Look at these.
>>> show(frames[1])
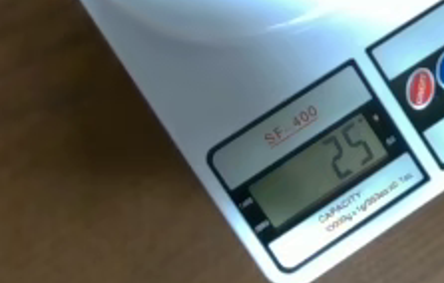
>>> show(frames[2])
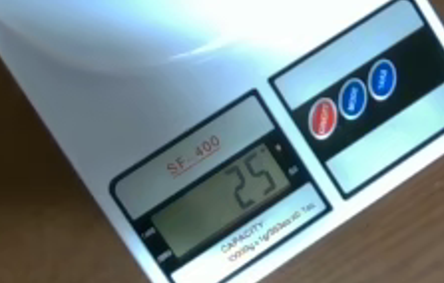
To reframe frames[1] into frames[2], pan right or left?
right
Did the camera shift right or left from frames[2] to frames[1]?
left
